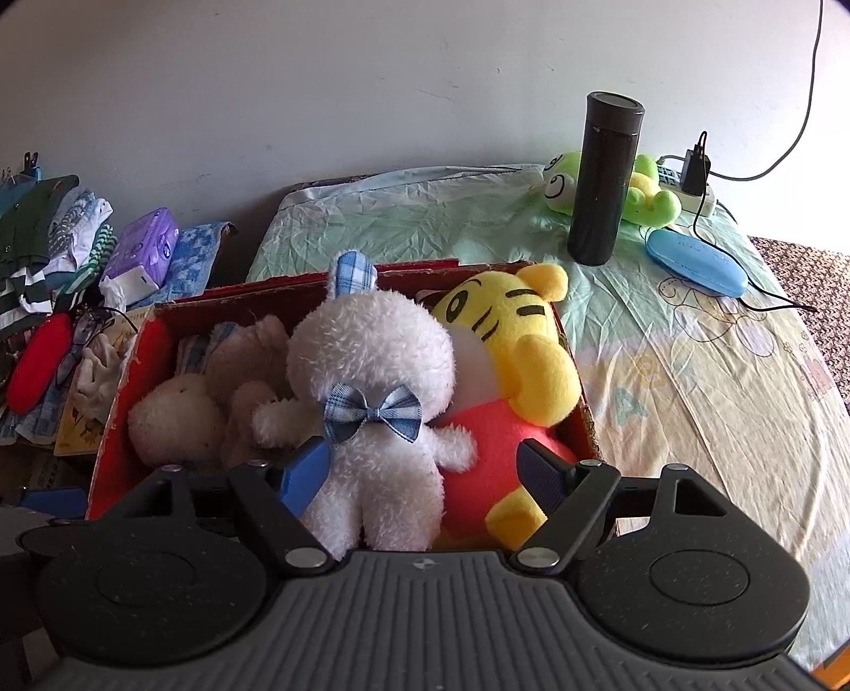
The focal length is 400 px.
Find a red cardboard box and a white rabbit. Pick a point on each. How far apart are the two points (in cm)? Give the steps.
Red cardboard box: pixel (115, 420), depth ≈ 19.5 cm
White rabbit: pixel (372, 362), depth ≈ 15.5 cm
Difference in the image plane ≈ 18.5 cm
Depth difference = 19.5 − 15.5 = 4.0 cm
Distance = √(difference in the image plane² + depth difference²) = √(18.5² + 4.0²) = 18.9 cm
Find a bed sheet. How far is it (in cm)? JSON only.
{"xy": [691, 372], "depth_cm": 33.6}
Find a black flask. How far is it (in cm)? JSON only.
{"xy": [606, 176], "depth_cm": 34.9}
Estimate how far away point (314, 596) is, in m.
0.05
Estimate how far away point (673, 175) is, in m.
0.52
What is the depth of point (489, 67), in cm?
47.1
